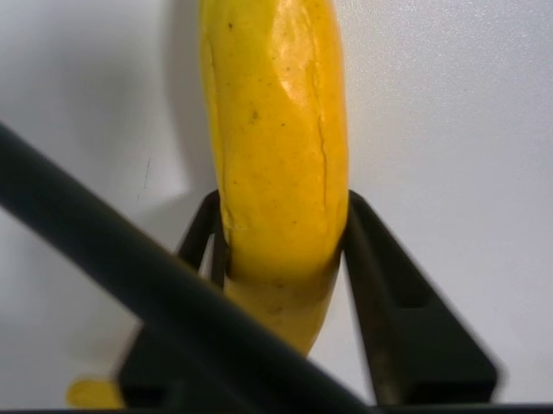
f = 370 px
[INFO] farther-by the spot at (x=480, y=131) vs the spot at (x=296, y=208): 2.1cm
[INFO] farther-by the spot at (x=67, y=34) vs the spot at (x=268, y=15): 2.2cm
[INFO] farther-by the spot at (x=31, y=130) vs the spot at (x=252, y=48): 3.4cm
